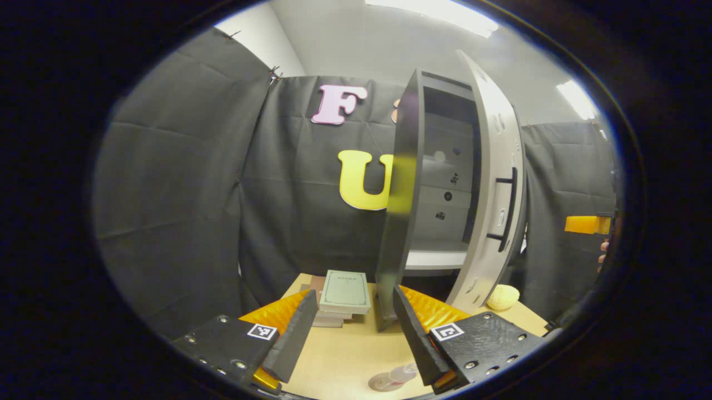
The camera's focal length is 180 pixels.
the depth at the pale shelf at (436, 258) (centimeters)? Roughly is fine. Digits only.
48
Quick one: depth of point (333, 278) (centimeters)? Roughly is fine. Digits only.
68
Depth check: which is nearer the camera, point (437, 88) or point (354, 316)?
point (437, 88)
